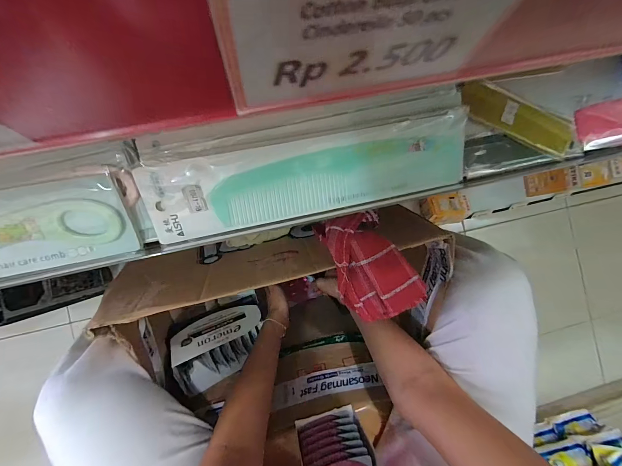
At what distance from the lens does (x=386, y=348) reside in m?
0.393

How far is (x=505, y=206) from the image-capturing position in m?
0.902

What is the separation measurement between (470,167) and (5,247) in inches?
14.40

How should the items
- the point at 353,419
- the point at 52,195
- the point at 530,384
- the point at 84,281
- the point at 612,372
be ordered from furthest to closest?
the point at 612,372 → the point at 84,281 → the point at 353,419 → the point at 530,384 → the point at 52,195

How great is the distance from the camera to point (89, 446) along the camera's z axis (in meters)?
0.288

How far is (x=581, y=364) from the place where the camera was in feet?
3.924

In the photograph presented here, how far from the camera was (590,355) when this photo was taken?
1147 mm

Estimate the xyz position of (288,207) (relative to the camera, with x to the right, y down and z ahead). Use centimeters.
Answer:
(-1.8, -2.1, 23.8)

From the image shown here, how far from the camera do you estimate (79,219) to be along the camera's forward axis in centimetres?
20.2

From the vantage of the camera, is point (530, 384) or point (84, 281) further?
point (84, 281)

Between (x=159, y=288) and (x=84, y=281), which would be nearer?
(x=159, y=288)

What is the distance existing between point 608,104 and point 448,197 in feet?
1.631

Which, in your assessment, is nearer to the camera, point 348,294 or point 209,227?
point 209,227

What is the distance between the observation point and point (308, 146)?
0.226 metres

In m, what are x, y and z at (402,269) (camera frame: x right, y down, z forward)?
(0.100, 0.040, 0.314)

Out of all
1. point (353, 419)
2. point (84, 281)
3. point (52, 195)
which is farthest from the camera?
point (84, 281)

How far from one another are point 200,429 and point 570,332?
150.2 cm

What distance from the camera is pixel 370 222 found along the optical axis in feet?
1.223

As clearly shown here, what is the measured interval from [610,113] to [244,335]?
0.588m

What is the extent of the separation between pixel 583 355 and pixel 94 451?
1612mm

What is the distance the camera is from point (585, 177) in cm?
74.2

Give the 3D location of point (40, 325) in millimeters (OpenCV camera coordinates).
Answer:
(-919, 313, 986)

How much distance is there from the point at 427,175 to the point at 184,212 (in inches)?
7.84
